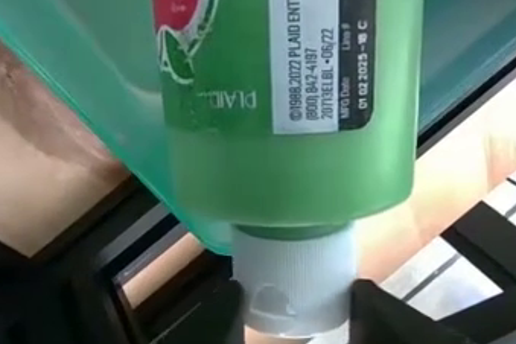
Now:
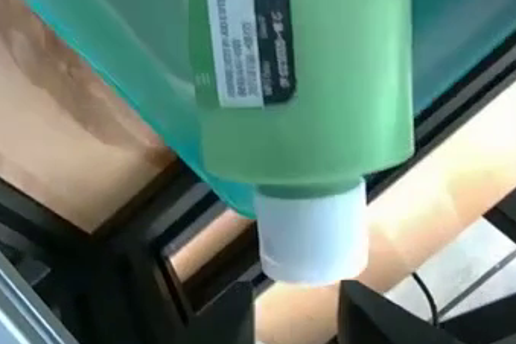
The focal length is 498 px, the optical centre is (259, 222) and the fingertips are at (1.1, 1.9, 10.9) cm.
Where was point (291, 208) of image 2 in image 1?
[277, 249]
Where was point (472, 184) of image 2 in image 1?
[433, 204]
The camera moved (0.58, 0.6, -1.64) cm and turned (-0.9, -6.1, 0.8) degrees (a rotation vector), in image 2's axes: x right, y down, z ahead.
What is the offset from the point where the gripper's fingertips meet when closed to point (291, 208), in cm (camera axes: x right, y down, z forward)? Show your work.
Match in image 1: (277, 249)
Lens distortion: small
Corrected for the turn = (277, 249) rotated by (0.9, 6.1, -0.8) degrees = (331, 241)
Parallax in x = 331 - 291 = 40 px
Pixels from centre = 331 - 259 = 72 px
Depth = (focal length * move right - pixels from centre * move ahead) / parallax = (498 * 0.58 - 72 * (-1.64)) / 40 = (288.84 - (-118.08)) / 40 = 406.92 / 40 = 10.2 cm
Right of the camera = (x - centre x) * depth / focal length = (291 - 259) * 10.2 / 498 = 0.7 cm
Down from the camera = (y - centre y) * depth / focal length = (208 - 222) * 10.2 / 498 = -0.3 cm
Offset = (right, down, depth) - fingertips = (0.7, -0.3, 10.2) - (1.1, 1.9, 10.9) = (-0.4, -2.2, -0.7) cm
If I closed now, would that point be between the fingertips? no
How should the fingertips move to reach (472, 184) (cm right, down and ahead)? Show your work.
Match in image 1: (433, 204)
Lens distortion: small
Corrected for the turn = (433, 204) rotated by (0.9, 6.1, -0.8) degrees = (495, 192)
Parallax in x = 495 - 472 = 23 px
Pixels from centre = 495 - 259 = 236 px
Depth = (focal length * move right - pixels from centre * move ahead) / parallax = (498 * 0.58 - 236 * (-1.64)) / 23 = (288.84 - (-387.04)) / 23 = 675.88 / 23 = 29.4 cm
Right of the camera = (x - centre x) * depth / focal length = (472 - 259) * 29.4 / 498 = 12.6 cm
Down from the camera = (y - centre y) * depth / focal length = (184 - 222) * 29.4 / 498 = -2.2 cm
Offset = (right, down, depth) - fingertips = (12.6, -2.2, 29.4) - (1.1, 1.9, 10.9) = (11.5, -4.1, 18.5) cm
If I closed now, would that point be between the fingertips? no
